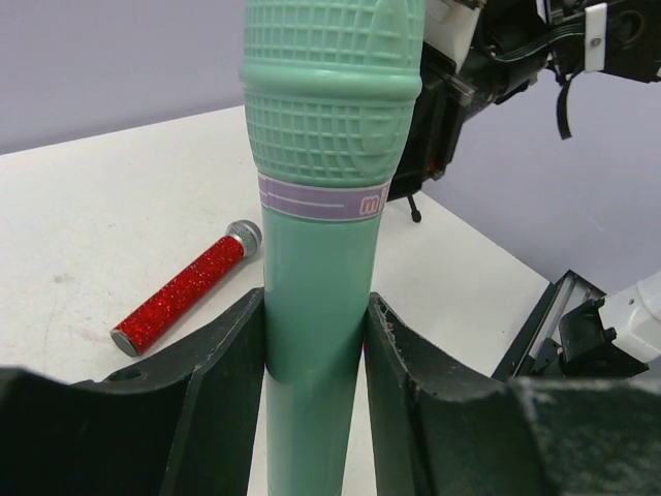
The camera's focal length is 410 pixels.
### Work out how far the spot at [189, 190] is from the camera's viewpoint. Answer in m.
roughly 0.637 m

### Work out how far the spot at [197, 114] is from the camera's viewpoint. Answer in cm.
roughly 82.4 cm

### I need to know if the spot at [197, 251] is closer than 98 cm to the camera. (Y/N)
Y

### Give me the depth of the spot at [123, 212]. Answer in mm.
roughly 567 mm

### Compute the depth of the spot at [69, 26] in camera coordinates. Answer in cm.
roughly 55.5 cm

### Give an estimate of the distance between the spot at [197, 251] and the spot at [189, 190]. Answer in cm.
roughly 13.2 cm

